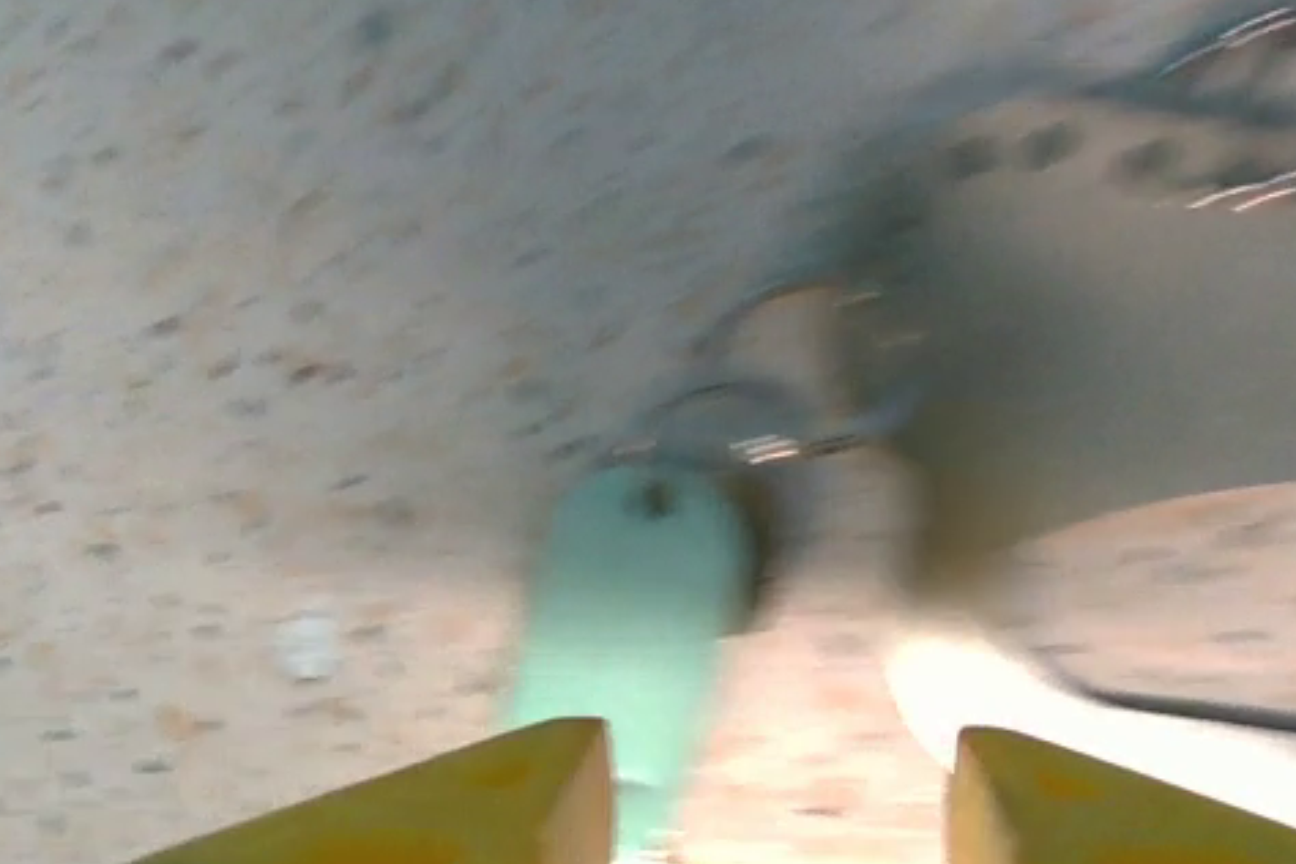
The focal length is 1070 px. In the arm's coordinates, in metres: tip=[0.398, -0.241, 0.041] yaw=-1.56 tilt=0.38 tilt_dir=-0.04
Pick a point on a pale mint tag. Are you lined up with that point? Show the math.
Pale mint tag: at (632, 611)
Spot straight below the gripper: (776, 662)
Offset right in the image ≈ -0.017 m
Offset up in the image ≈ 0.006 m
Image right, in the arm's axes = (cos(yaw), sin(yaw)) = (cos(-1.56), sin(-1.56)) = (0.011, -1.000)
Image up, in the arm's axes = (-sin(yaw), cos(yaw)) = (1.000, 0.011)
Move = offset right * image right + offset up * image up = -0.017 * (0.011, -1.000) + 0.006 * (1.000, 0.011) = (0.006, 0.017) m
New position = tip + move = (0.398, -0.241) + (0.006, 0.017) = (0.404, -0.224) m
Distance to move = sqrt(0.006^2 + 0.017^2) = 0.018 m
Lined up (within 0.02 m)? 0.018 < 0.02, so yes
